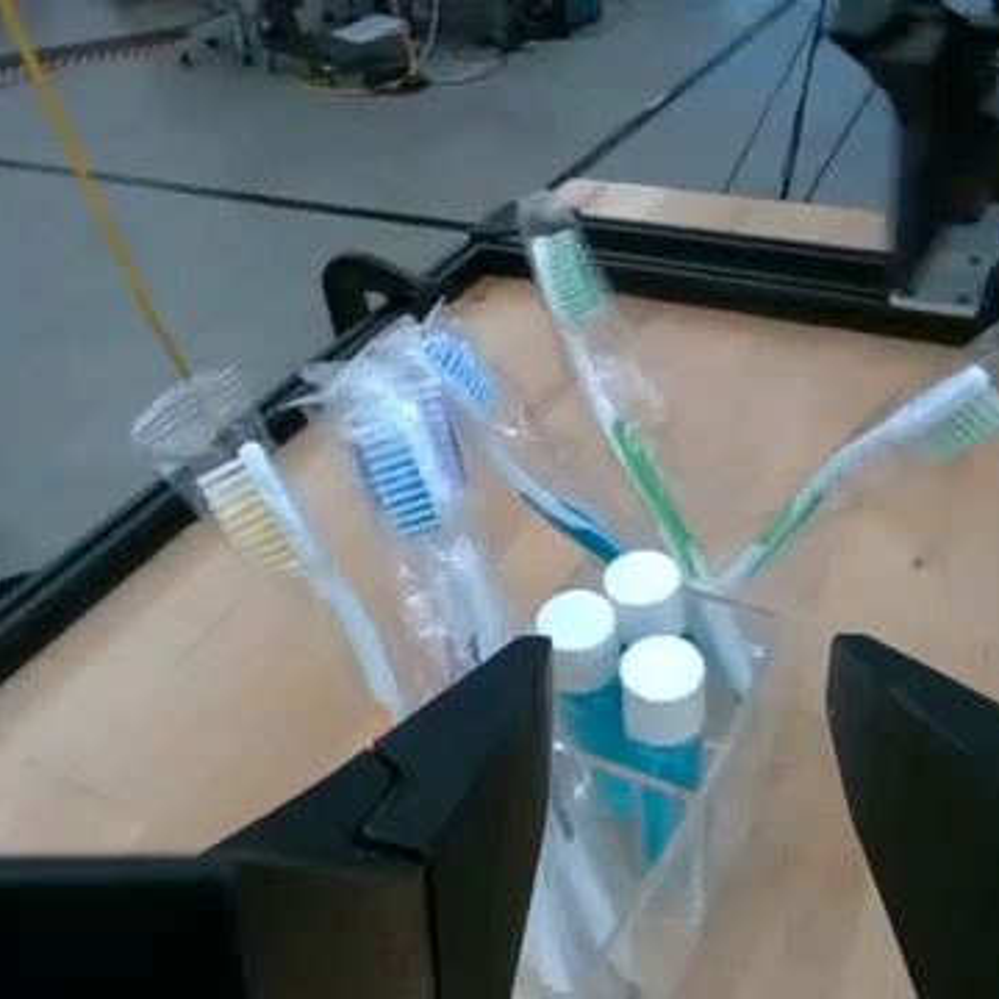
Query: sideways offset the cup near (625,806) vs gripper
Result: To be in line with the cup near (625,806), the fingertips should slide 0.5 cm left.
Query: Teleop check: in the wrist view, should I jog up or down to line up with the cup near (625,806), and how far?
Result: The gripper-frame vertical offset from the gripper line to the cup near (625,806) comes out to 10.3 cm down.
Query: In the direction the gripper is pointing, how far off is the cup near (625,806)?
Result: The gripper's remaining advance to be level with the cup near (625,806) is 10.4 cm.
